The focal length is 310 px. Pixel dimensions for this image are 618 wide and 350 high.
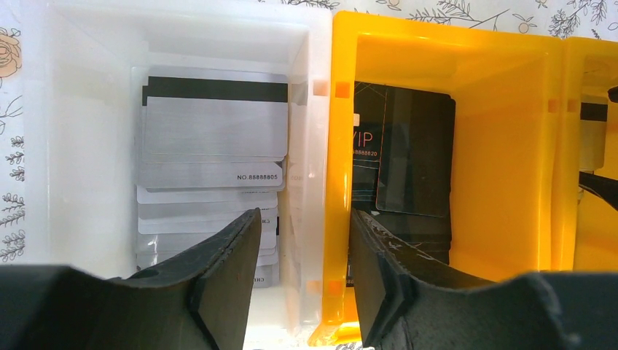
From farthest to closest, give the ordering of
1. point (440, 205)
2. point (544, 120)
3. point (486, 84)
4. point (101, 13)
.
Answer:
point (440, 205), point (486, 84), point (544, 120), point (101, 13)

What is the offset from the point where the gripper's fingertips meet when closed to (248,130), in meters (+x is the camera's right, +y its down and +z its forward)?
(-0.037, -0.049, 0.049)

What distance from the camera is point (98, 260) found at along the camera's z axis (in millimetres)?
169

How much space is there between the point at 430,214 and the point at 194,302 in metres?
0.188

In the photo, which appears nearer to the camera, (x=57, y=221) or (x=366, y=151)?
(x=57, y=221)

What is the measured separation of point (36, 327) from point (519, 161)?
196 millimetres

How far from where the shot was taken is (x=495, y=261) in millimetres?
182

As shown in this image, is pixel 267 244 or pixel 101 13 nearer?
pixel 101 13

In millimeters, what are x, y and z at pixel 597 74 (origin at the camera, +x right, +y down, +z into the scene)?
(164, -59, 178)

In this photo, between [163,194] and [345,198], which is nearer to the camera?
[345,198]

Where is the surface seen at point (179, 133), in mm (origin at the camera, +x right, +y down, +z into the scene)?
(-81, -28, 194)

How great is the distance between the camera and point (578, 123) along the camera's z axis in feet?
0.504

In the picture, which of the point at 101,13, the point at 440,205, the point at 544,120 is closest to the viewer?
the point at 101,13

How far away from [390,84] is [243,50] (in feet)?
0.334

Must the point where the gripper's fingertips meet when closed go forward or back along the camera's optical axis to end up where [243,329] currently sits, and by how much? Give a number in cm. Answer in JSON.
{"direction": "back", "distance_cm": 3.8}

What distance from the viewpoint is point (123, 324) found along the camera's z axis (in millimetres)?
45

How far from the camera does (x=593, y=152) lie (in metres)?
0.221

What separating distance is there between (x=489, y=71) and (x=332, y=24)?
98mm

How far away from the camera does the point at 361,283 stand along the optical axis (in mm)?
116

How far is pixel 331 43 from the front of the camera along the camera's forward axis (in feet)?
0.449

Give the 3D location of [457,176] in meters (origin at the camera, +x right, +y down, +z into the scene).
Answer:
(0.100, -0.001, 0.214)

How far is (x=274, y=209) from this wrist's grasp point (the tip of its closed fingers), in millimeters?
61

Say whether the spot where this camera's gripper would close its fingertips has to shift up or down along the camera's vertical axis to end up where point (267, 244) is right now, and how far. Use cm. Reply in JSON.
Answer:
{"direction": "down", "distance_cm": 2.5}

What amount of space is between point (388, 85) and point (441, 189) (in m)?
0.081

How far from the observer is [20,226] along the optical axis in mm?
190

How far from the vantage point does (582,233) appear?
234 mm
